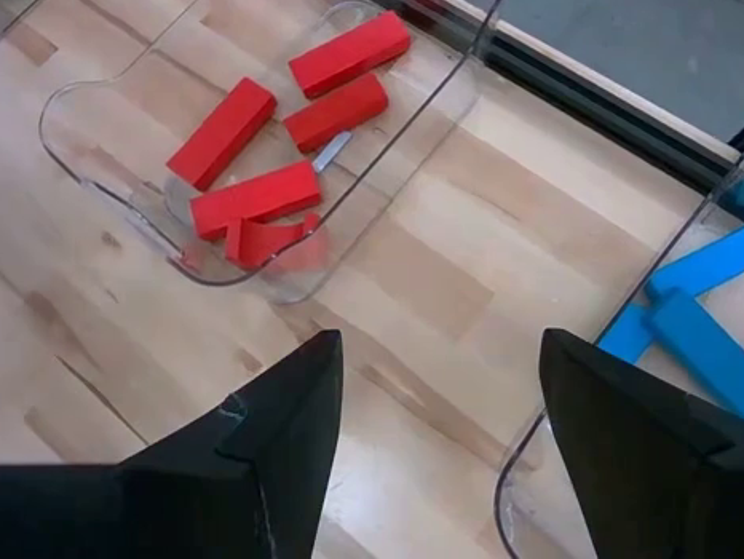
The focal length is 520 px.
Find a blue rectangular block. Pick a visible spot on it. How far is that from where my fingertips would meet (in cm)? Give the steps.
Where the fingertips would meet: pixel (454, 356), depth ≈ 10.9 cm
Blue rectangular block: pixel (714, 264), depth ≈ 32.1 cm
Forward = object depth − fingertip depth = 32.1 − 10.9 = 21.2 cm
Right of the fingertips ≈ 18.3 cm
Down from the fingertips ≈ -2.0 cm
Distance = √(forward² + right² + down²) = √(21.2² + 18.3² + (-2.0)²) = 28.1 cm
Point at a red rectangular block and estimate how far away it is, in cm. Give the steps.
Pixel: (355, 103)
Edges: (292, 138), (382, 87)
Size in pixels = √((382 − 292)² + (138 − 87)²) = 103 px
Actual size ≈ 7.5 cm
Depth = focal length × actual size / size in pixels = 520 × 7.5 / 103 = 37.9 cm
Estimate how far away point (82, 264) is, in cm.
37.9
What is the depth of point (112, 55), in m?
0.427
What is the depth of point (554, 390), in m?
0.100
